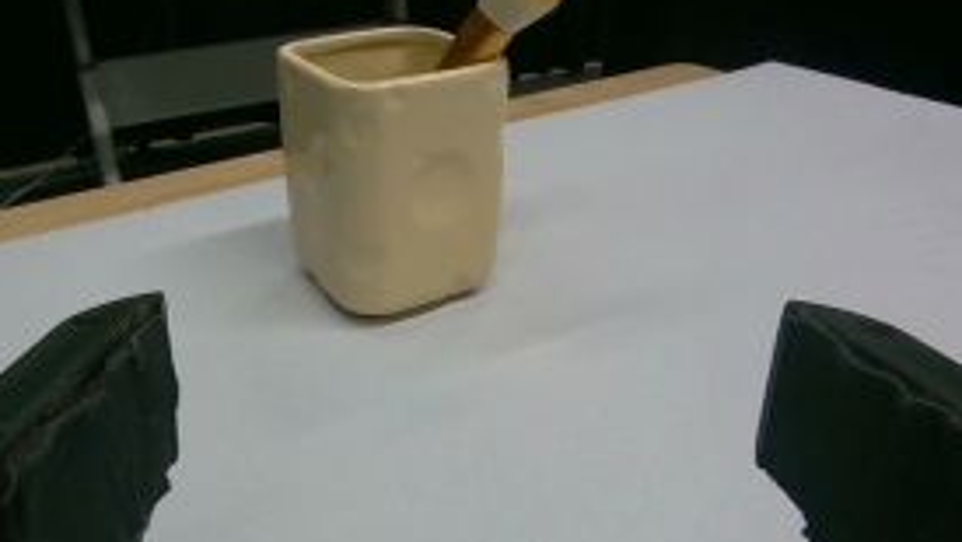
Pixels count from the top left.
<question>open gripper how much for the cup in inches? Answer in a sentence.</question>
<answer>The real width of the cup is roughly 3.8 inches.</answer>
